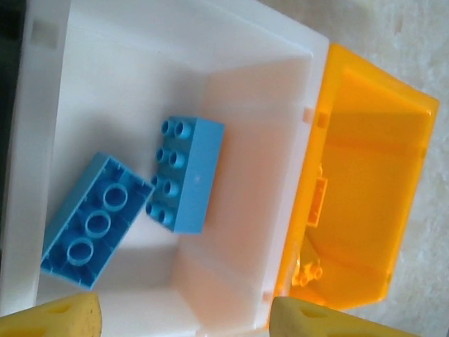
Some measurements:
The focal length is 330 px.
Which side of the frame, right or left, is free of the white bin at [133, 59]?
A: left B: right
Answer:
B
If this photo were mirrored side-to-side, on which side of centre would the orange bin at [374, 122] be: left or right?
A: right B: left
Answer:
B
